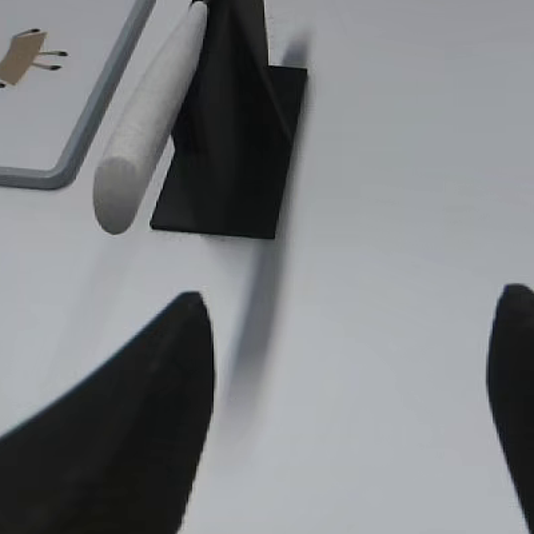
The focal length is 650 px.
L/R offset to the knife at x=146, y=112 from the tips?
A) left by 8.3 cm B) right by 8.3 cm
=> A
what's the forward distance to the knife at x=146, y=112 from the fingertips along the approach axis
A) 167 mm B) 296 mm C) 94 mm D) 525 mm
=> A
